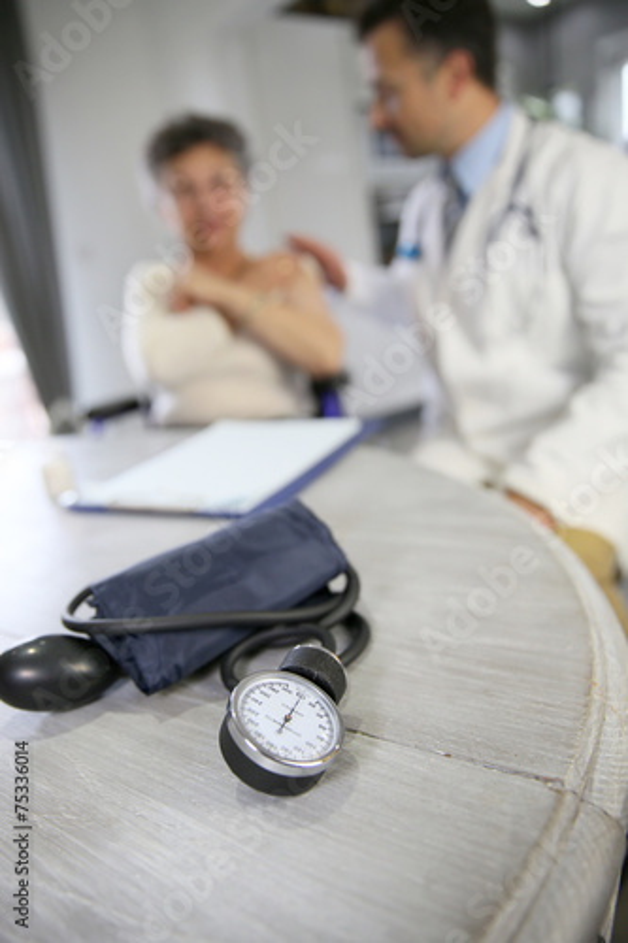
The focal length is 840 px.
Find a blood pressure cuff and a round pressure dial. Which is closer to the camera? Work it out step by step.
Blood pressure cuff: pixel (215, 587), depth ≈ 49.7 cm
Round pressure dial: pixel (281, 728), depth ≈ 41.4 cm
Compare the depths: 41.4 < 49.7
Closer: round pressure dial
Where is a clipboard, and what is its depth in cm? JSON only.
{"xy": [227, 468], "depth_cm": 73.7}
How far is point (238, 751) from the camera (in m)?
0.409
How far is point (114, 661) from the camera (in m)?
0.474
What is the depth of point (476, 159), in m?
0.907
